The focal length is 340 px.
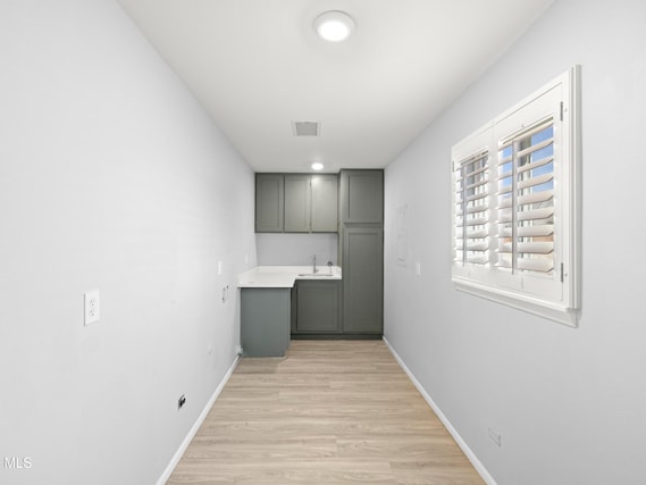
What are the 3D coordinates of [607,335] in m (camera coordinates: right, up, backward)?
(1.00, -0.33, -1.21)

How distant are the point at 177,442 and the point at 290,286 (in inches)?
80.6

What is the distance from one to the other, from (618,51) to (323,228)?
407 cm

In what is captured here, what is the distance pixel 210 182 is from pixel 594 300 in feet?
8.52

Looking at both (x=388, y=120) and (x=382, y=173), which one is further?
(x=382, y=173)

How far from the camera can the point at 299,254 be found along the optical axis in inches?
211

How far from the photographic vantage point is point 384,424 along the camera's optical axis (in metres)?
2.62

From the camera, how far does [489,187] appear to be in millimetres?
1934

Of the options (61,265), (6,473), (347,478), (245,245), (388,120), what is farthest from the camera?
(245,245)

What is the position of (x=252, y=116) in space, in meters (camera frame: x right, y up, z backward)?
(-0.58, 1.04, -2.77)

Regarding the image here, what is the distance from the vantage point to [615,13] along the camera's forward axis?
1186mm

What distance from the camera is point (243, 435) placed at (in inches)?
95.9

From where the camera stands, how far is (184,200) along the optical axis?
2.25 m

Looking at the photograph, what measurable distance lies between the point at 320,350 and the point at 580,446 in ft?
10.8

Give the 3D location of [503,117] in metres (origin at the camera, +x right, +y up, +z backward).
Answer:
(0.95, 0.66, -1.80)

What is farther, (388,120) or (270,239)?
(270,239)

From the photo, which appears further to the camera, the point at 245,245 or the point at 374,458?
the point at 245,245

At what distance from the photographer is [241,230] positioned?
4169 millimetres

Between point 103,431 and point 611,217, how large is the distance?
2.10 metres

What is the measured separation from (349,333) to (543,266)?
3.61 meters

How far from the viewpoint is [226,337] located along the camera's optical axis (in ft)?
11.1

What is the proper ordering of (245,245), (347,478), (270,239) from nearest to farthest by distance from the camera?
1. (347,478)
2. (245,245)
3. (270,239)

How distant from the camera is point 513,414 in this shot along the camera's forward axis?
1734mm
